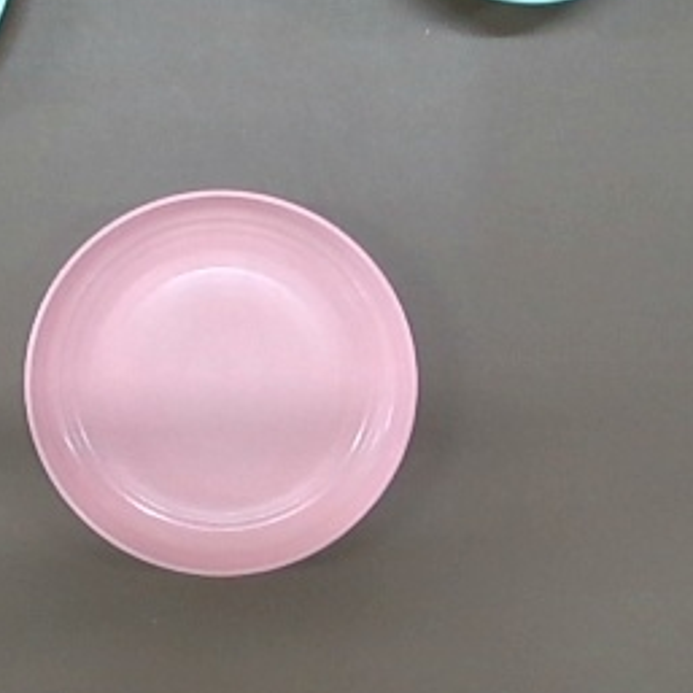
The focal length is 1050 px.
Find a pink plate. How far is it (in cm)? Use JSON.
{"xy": [222, 357], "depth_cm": 55.1}
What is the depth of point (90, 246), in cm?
52.1
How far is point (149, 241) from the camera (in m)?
0.531
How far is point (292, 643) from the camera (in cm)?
57.7
